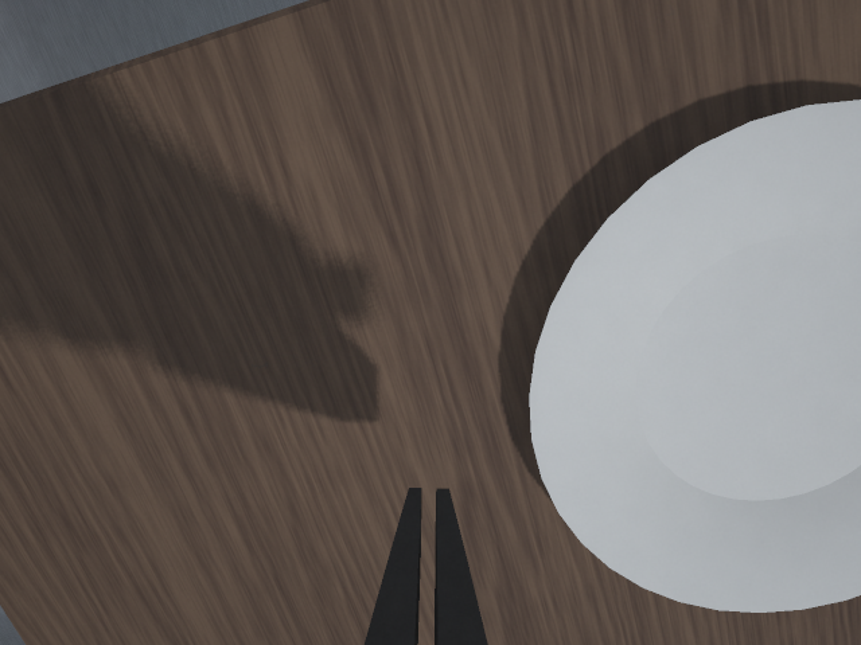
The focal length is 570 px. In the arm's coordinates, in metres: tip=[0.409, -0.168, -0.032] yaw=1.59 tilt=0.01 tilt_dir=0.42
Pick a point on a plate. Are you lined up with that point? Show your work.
Plate: pixel (717, 372)
Where the gripper would land: (429, 432)
Gap right in the picture ≈ 0.081 m
Gap up in the picture ≈ 0.022 m
Picture right, in the arm's axes = (cos(yaw), sin(yaw)) = (cos(1.59), sin(1.59)) = (-0.019, 1.000)
Picture up, in the arm's axes = (-sin(yaw), cos(yaw)) = (-1.000, -0.019)
Move = gap right × picture right + gap up × picture up = 0.081 × (-0.019, 1.000) + 0.022 × (-1.000, -0.019) = (-0.024, 0.081) m
New position = tip + move = (0.409, -0.168) + (-0.024, 0.081) = (0.385, -0.087) m
Distance to move = √((-0.024)² + 0.081²) = 0.084 m
Lined up (within 0.02 m)? 0.084 ≥ 0.02, so no
